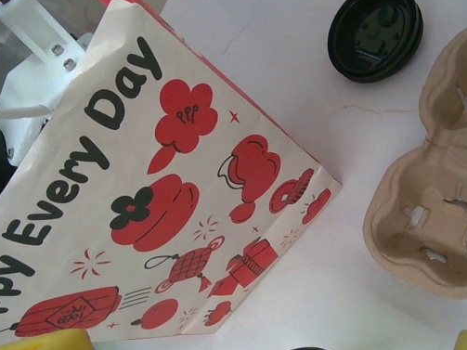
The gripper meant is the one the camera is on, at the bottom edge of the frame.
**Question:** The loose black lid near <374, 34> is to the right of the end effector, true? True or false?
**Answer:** True

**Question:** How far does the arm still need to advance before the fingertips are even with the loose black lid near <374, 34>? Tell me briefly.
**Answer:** Roughly 33.9 cm ahead of the tips.

